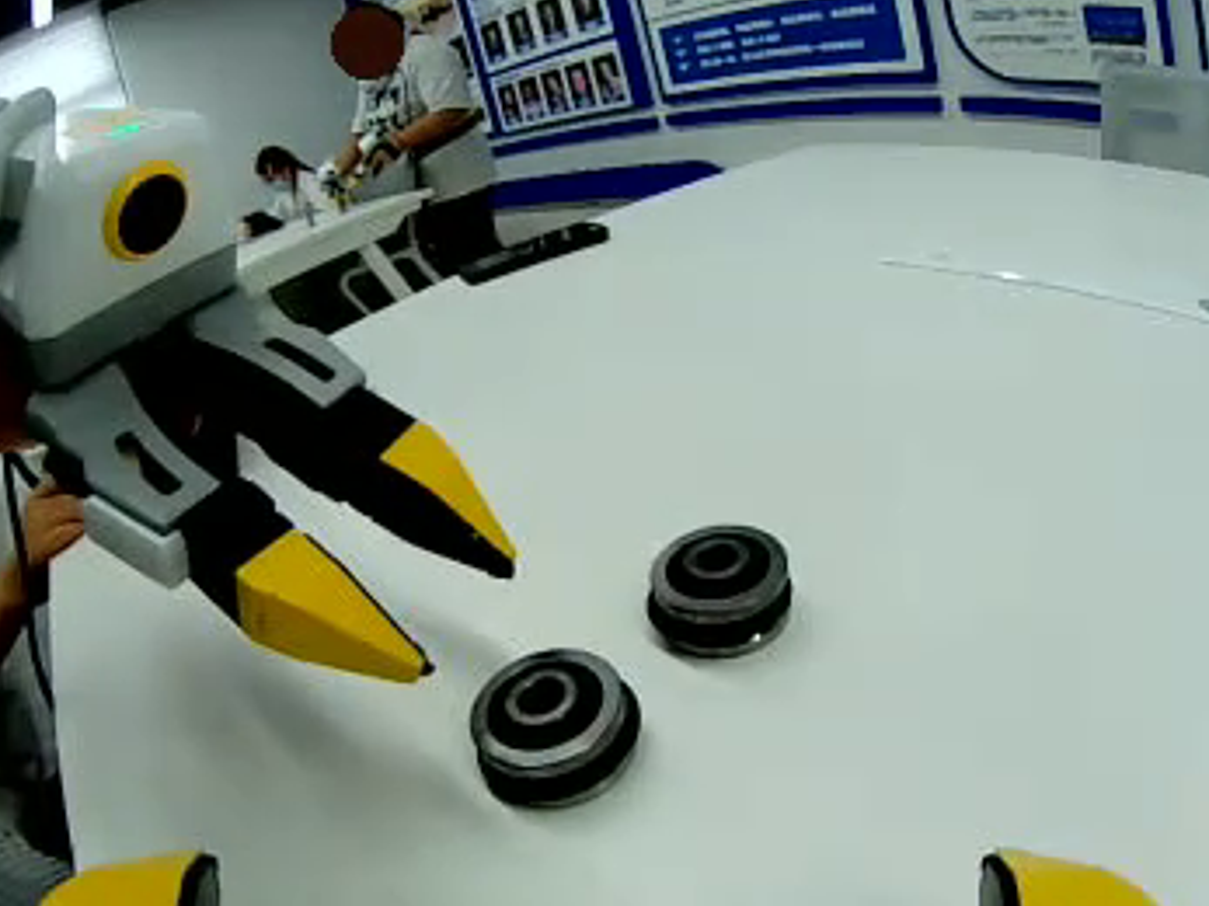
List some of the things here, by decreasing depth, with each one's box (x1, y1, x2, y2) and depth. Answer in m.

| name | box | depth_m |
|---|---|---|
| black metal bearing | [648, 526, 794, 659] | 0.209 |
| black metal bearing | [470, 648, 641, 808] | 0.176 |

